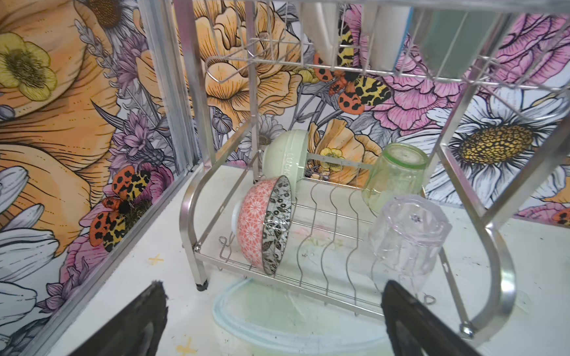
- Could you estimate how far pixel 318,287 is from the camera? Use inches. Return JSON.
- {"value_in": 13.0}
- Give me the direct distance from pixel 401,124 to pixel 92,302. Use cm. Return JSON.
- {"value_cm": 56.3}
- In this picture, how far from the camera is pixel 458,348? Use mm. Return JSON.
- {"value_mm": 65}
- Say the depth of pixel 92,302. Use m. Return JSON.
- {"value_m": 0.287}
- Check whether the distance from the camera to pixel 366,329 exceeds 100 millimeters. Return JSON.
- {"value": true}
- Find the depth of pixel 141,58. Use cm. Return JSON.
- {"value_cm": 38.2}
